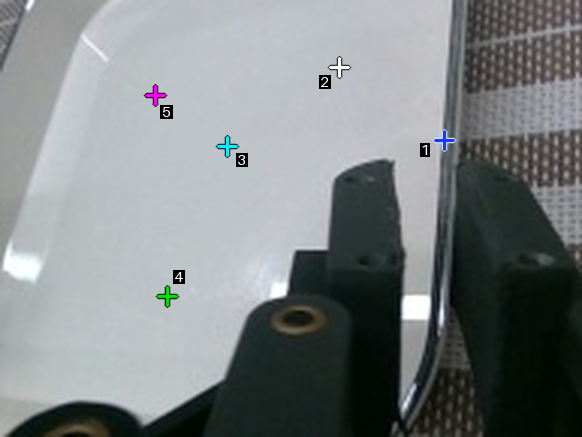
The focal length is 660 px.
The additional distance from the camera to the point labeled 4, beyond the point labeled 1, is 5.5 centimeters.
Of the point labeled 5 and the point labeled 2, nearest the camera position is the point labeled 2.
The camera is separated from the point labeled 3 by 16.8 centimeters.
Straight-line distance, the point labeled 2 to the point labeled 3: 3.5 centimeters.
